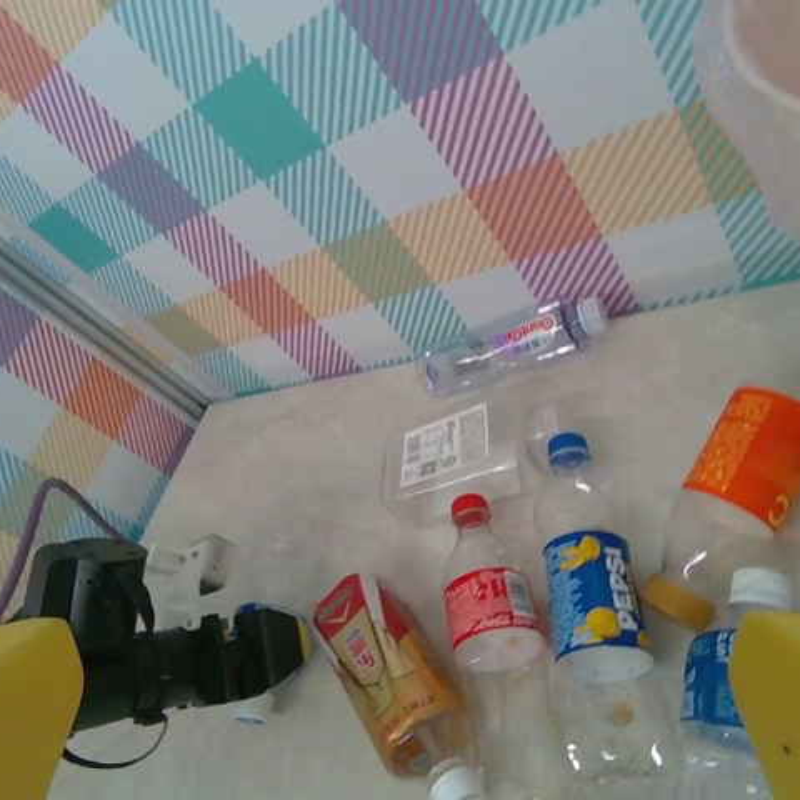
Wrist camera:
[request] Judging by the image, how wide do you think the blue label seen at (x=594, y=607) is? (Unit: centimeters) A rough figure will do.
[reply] 5 centimeters.
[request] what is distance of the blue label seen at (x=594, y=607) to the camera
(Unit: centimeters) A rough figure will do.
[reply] 39 centimeters.
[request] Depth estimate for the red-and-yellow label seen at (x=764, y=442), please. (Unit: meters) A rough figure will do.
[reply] 0.38 meters.
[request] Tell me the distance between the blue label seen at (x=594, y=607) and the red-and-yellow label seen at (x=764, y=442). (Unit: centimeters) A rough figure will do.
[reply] 14 centimeters.
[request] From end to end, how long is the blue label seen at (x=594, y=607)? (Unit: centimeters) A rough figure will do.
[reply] 7 centimeters.
